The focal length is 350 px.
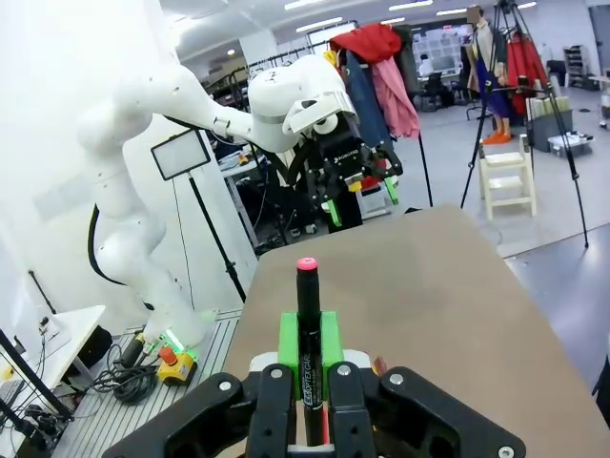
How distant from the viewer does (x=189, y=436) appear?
0.084 metres

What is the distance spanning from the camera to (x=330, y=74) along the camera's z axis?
0.574m

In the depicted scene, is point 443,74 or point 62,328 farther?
point 443,74

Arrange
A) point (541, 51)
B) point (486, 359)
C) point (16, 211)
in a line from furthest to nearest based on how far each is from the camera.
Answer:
point (541, 51) > point (16, 211) > point (486, 359)

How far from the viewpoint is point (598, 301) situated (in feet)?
4.664

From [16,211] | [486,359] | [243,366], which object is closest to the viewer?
[486,359]

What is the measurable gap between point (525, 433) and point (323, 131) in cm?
52.6

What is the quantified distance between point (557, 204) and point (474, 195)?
2.699ft

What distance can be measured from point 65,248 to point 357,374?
278.0 cm

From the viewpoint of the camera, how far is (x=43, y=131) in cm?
178.2

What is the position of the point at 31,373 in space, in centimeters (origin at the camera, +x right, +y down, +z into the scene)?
(-58.6, 28.9, 53.4)

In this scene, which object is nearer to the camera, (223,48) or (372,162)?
(372,162)

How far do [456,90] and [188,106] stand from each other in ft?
21.097

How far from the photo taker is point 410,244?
0.826 m

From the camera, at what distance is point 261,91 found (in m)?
0.561

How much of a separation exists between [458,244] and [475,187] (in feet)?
9.051

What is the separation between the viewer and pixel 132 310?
2388mm

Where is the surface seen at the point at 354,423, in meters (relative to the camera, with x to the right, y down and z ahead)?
(0.013, 0.050, 0.084)

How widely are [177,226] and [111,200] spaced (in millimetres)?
1143

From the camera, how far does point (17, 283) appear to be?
3.049ft

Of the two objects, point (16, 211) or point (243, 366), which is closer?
point (243, 366)

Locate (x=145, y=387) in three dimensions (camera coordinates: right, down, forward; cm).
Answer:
(-44.4, 41.4, 83.0)

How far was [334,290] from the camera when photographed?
76.5 centimetres
